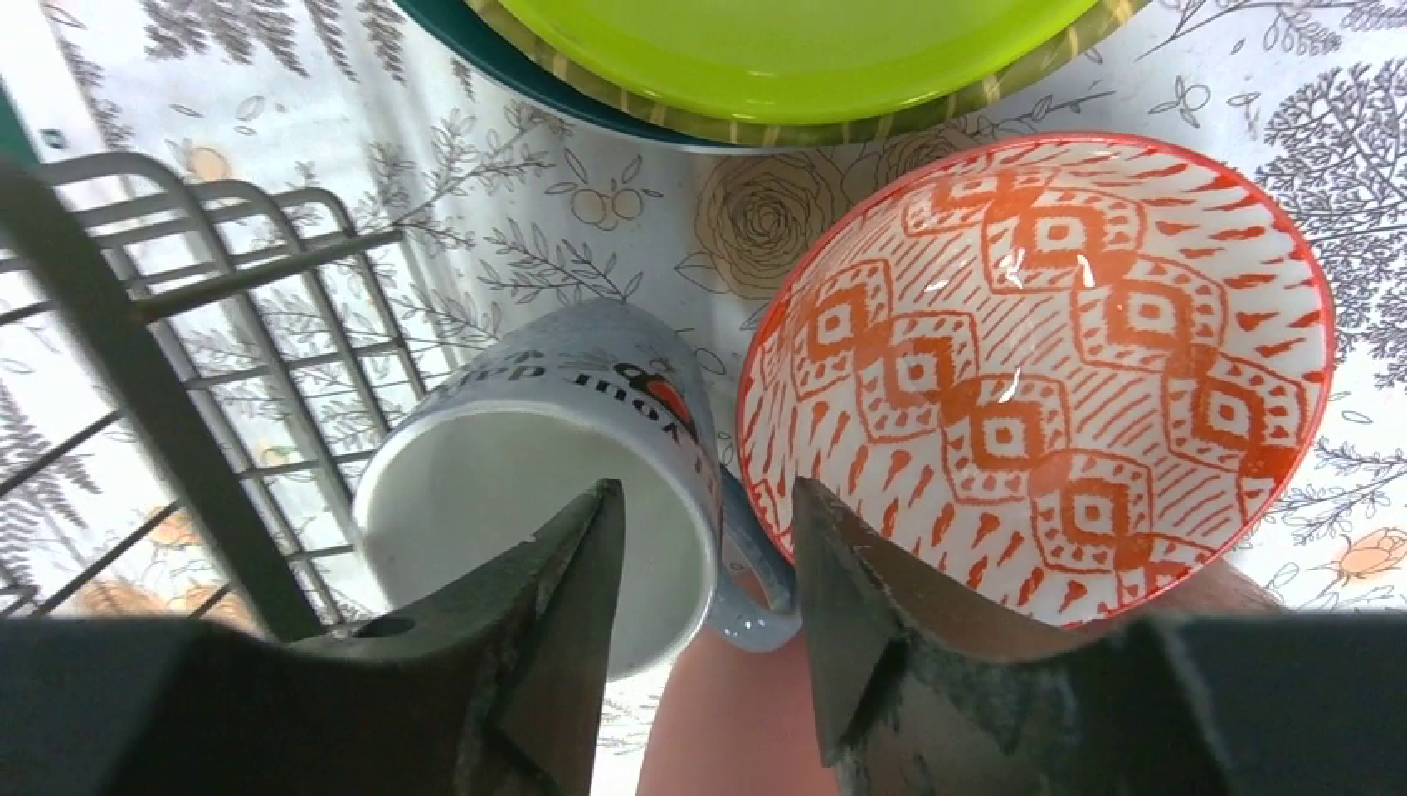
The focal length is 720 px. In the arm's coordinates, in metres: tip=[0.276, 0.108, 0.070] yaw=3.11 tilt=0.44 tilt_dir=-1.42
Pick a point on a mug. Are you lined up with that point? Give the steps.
Mug: at (573, 407)
Spot straight below the gripper: (706, 494)
Offset right in the picture ~ -0.020 m
Offset up in the picture ~ 0.029 m
Picture right, in the arm's axes = (cos(yaw), sin(yaw)) = (cos(3.11), sin(3.11)) = (-1.000, 0.032)
Picture up, in the arm's axes = (-sin(yaw), cos(yaw)) = (-0.032, -1.000)
Move = offset right * picture right + offset up * picture up = -0.020 * (-1.000, 0.032) + 0.029 * (-0.032, -1.000) = (0.019, -0.030) m
New position = tip + move = (0.276, 0.108) + (0.019, -0.030) = (0.295, 0.078) m
Length of the move = sqrt(0.019**2 + (-0.030)**2) = 0.036 m
Lined up (within 0.02 m)? 0.036 >= 0.02, so no
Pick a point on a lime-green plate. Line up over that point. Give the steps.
Lime-green plate: at (774, 62)
Spot straight below the gripper: (706, 494)
Offset right in the picture ~ 0.010 m
Offset up in the picture ~ 0.081 m
Picture right, in the arm's axes = (cos(yaw), sin(yaw)) = (cos(3.11), sin(3.11)) = (-1.000, 0.032)
Picture up, in the arm's axes = (-sin(yaw), cos(yaw)) = (-0.032, -1.000)
Move = offset right * picture right + offset up * picture up = 0.010 * (-1.000, 0.032) + 0.081 * (-0.032, -1.000) = (-0.013, -0.081) m
New position = tip + move = (0.276, 0.108) + (-0.013, -0.081) = (0.263, 0.027) m
Length of the move = sqrt((-0.013)**2 + (-0.081)**2) = 0.082 m
Lined up already (within 0.02 m)? 0.082 >= 0.02, so no
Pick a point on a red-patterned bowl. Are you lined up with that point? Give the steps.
Red-patterned bowl: at (1042, 349)
Spot straight below the gripper: (706, 494)
Offset right in the picture ~ 0.083 m
Offset up in the picture ~ 0.014 m
Picture right, in the arm's axes = (cos(yaw), sin(yaw)) = (cos(3.11), sin(3.11)) = (-1.000, 0.032)
Picture up, in the arm's axes = (-sin(yaw), cos(yaw)) = (-0.032, -1.000)
Move = offset right * picture right + offset up * picture up = 0.083 * (-1.000, 0.032) + 0.014 * (-0.032, -1.000) = (-0.083, -0.011) m
New position = tip + move = (0.276, 0.108) + (-0.083, -0.011) = (0.193, 0.097) m
Length of the move = sqrt((-0.083)**2 + (-0.011)**2) = 0.084 m
Lined up (within 0.02 m)? 0.084 >= 0.02, so no
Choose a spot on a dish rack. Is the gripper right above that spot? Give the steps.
Dish rack: at (173, 249)
Spot straight below the gripper: (706, 494)
Offset right in the picture ~ -0.161 m
Offset up in the picture ~ 0.034 m
Picture right, in the arm's axes = (cos(yaw), sin(yaw)) = (cos(3.11), sin(3.11)) = (-1.000, 0.032)
Picture up, in the arm's axes = (-sin(yaw), cos(yaw)) = (-0.032, -1.000)
Move = offset right * picture right + offset up * picture up = -0.161 * (-1.000, 0.032) + 0.034 * (-0.032, -1.000) = (0.160, -0.039) m
New position = tip + move = (0.276, 0.108) + (0.160, -0.039) = (0.436, 0.069) m
Length of the move = sqrt(0.160**2 + (-0.039)**2) = 0.165 m
Lined up (within 0.02 m)? 0.165 >= 0.02, so no
